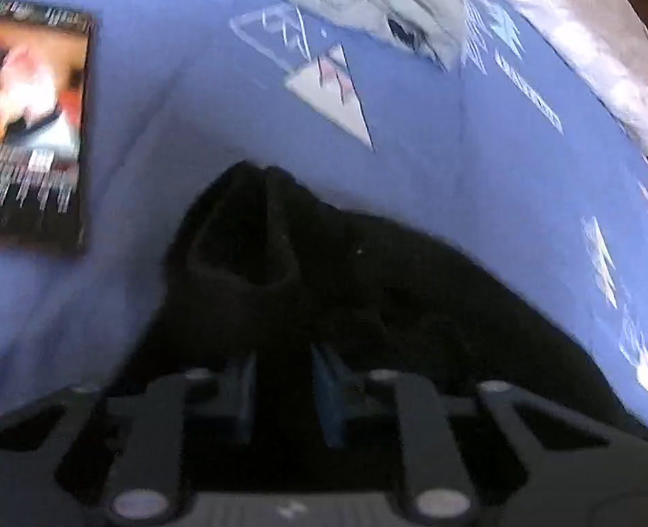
- Compare the depth of point (138, 61) and point (271, 102); which is closer to the camera?
[A] point (138, 61)
[B] point (271, 102)
- [A]
- What distance separates point (531, 464) from the camera?
[A] 10.6 centimetres
[B] 7.0 centimetres
- [B]
- Depth of point (463, 86) minus depth of point (406, 186)?
[A] 14.8 centimetres
[B] 28.8 centimetres
[C] 7.6 centimetres
- [A]
